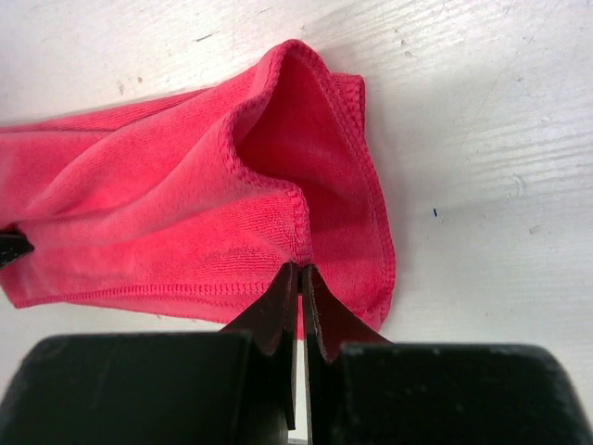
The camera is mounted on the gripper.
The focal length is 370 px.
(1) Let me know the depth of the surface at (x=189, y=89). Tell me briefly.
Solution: 19.1 centimetres, roughly.
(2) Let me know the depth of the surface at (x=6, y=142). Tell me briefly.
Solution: 22.5 centimetres, roughly.
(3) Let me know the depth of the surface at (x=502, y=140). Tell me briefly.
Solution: 15.2 centimetres, roughly.
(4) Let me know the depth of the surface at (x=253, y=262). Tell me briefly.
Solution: 19.6 centimetres, roughly.
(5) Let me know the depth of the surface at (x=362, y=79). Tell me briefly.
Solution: 15.5 centimetres, roughly.
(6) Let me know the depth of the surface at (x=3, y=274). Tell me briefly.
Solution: 28.5 centimetres, roughly.
